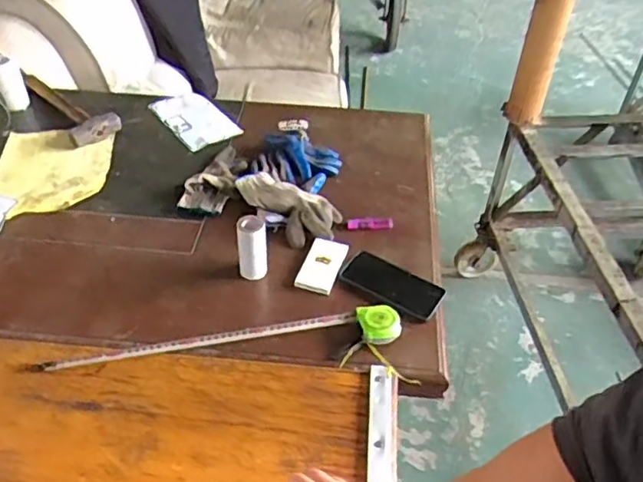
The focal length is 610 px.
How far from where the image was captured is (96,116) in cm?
122.2

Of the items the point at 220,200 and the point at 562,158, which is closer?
the point at 220,200

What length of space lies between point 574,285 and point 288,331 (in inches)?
56.51

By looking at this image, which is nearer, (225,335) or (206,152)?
(225,335)

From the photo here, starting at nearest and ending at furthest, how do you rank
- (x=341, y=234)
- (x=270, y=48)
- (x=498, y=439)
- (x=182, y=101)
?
(x=341, y=234)
(x=182, y=101)
(x=498, y=439)
(x=270, y=48)

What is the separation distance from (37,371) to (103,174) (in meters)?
0.45

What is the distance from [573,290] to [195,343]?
151.5cm

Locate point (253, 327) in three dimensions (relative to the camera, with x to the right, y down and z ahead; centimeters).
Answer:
(-9.7, 12.3, 87.2)

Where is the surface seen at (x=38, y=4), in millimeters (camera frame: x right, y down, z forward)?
(-672, -563, 1450)

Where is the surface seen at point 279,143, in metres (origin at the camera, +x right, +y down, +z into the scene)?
(-0.081, -0.187, 1.175)

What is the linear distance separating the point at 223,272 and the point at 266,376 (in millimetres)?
228

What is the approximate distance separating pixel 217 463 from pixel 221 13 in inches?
76.36

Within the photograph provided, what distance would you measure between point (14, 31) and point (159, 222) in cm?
75.4

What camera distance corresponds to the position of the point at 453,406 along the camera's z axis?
1636 millimetres

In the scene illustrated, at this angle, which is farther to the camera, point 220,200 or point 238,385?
point 220,200

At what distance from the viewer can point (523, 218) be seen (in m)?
1.93

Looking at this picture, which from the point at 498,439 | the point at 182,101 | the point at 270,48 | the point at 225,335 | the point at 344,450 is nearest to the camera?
the point at 344,450

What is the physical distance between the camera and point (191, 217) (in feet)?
3.47

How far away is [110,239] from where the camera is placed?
1.02 metres

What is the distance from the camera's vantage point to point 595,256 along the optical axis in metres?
1.27

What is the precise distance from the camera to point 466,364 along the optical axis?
1733 millimetres

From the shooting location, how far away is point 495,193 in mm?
1902

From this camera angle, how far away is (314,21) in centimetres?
231.4
